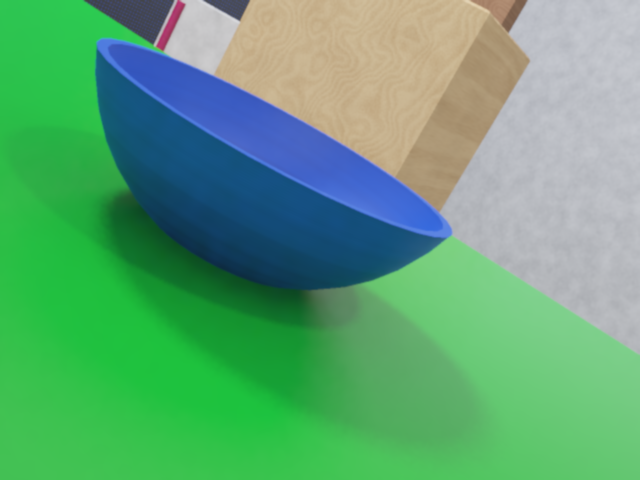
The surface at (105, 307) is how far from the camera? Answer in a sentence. It's 0.151 m away.
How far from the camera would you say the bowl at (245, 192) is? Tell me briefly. Estimated at 0.170 m.
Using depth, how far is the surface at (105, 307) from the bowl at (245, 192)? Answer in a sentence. It comes to 0.040 m.
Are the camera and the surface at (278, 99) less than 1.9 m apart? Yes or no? Yes.
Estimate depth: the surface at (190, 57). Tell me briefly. Approximately 2.290 m.
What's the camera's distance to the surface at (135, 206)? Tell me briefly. 0.214 m, roughly.
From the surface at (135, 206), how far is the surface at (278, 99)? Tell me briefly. Close to 1.195 m.
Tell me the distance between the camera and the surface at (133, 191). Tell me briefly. Roughly 0.198 m.
